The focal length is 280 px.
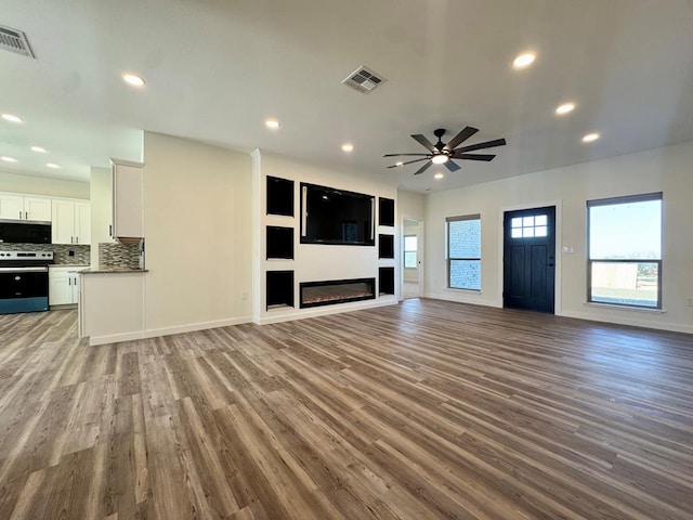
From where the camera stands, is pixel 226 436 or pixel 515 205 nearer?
pixel 226 436

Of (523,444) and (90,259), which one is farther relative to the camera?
(90,259)

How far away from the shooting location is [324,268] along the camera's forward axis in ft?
18.5

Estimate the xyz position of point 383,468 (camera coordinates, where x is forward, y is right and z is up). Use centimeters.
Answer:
(152, 20, -114)

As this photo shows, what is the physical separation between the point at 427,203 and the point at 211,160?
571 centimetres

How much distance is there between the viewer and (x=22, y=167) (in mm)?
5605

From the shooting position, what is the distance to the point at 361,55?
247 centimetres

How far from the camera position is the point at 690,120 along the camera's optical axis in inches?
141

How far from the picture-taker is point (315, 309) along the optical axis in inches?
215

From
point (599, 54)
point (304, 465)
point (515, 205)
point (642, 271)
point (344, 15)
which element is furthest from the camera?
point (515, 205)

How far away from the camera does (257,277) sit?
4.84 m

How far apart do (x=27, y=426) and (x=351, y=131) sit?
428 cm

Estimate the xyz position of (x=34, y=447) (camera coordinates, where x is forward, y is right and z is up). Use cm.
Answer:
(168, -189, -114)

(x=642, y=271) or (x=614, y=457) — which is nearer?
(x=614, y=457)

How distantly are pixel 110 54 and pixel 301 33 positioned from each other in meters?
1.74

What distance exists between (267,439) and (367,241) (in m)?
4.97

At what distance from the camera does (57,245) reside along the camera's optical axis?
6258 millimetres

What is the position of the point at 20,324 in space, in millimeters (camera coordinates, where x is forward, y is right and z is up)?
(4676, -5494, -1084)

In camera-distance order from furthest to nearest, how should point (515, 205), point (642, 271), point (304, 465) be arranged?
point (515, 205) → point (642, 271) → point (304, 465)

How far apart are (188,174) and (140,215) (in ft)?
3.02

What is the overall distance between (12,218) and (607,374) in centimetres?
1000

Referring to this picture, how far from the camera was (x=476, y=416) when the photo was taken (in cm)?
203

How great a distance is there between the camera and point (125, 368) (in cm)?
289
